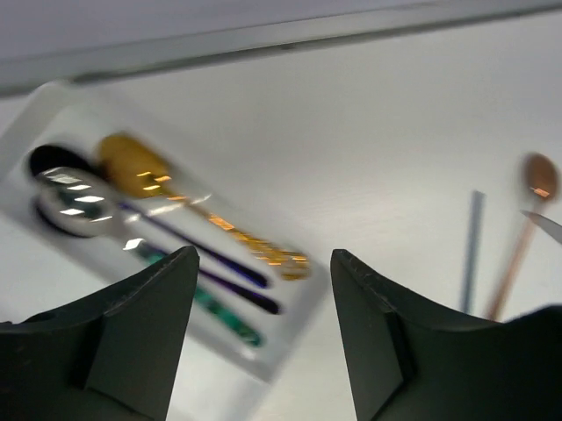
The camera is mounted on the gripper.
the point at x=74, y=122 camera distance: 28.7 centimeters
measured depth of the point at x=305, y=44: 31.9 centimeters
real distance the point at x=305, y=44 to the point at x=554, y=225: 30.3 centimeters
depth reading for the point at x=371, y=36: 32.7 centimeters
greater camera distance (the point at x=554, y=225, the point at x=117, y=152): The point at x=554, y=225
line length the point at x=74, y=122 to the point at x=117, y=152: 4.5 centimeters
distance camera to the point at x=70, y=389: 6.2 centimeters
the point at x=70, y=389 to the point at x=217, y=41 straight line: 30.9 centimeters
